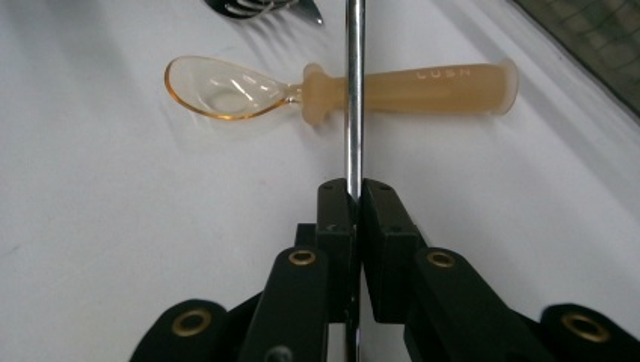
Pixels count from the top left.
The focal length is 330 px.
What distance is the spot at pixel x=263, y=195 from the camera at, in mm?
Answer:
about 121 mm
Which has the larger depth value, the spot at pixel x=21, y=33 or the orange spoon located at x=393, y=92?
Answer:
the spot at pixel x=21, y=33
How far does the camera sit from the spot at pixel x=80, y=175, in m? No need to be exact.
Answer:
about 0.12 m
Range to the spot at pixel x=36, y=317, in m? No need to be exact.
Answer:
about 0.11 m
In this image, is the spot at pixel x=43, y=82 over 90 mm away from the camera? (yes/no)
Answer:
yes
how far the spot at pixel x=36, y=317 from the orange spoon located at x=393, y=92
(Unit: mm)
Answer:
about 145 mm
